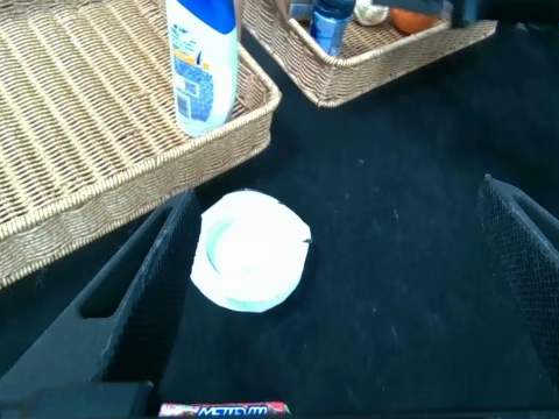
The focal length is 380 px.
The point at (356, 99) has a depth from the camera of 473 mm.
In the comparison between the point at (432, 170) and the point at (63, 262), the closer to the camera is the point at (63, 262).
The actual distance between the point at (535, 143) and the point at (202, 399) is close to 505 mm.
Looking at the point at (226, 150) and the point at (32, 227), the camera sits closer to the point at (32, 227).
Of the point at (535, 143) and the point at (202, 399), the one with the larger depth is the point at (535, 143).
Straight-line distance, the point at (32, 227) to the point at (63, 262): 59 mm.
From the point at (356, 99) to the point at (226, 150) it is 202 mm.
